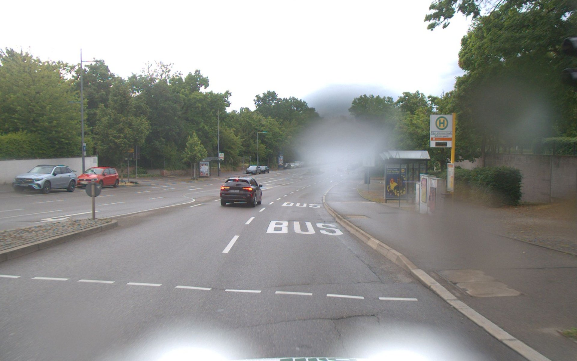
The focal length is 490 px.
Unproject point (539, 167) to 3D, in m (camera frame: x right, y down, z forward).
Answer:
(12.60, -0.48, 24.85)

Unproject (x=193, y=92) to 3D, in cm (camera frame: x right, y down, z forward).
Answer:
(-1636, -1326, 7945)

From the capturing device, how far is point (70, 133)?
41.7m

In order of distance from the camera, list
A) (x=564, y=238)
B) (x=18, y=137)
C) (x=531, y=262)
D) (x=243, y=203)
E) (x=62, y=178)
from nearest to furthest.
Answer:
(x=531, y=262) < (x=564, y=238) < (x=243, y=203) < (x=62, y=178) < (x=18, y=137)

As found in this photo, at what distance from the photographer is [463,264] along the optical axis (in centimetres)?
808

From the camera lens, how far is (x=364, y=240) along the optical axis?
39.6 feet

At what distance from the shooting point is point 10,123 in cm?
3951

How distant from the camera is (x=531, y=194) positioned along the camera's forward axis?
25.8 meters

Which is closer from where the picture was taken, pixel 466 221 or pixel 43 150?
pixel 466 221

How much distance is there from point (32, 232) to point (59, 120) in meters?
34.9

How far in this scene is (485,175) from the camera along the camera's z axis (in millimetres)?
22222

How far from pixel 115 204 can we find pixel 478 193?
56.7ft

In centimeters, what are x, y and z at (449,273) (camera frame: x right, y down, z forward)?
(242, 142, 753)

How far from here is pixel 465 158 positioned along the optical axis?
37.9 meters

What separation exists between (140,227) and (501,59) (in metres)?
13.7

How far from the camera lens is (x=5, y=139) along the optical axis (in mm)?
35867

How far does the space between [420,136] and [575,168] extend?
36.5ft

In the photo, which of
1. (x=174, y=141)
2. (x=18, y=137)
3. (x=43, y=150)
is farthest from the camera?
(x=174, y=141)

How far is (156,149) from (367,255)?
62.7 metres

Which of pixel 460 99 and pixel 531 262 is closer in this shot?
pixel 531 262

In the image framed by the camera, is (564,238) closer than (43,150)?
Yes

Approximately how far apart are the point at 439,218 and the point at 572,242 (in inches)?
247

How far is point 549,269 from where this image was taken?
7570 mm
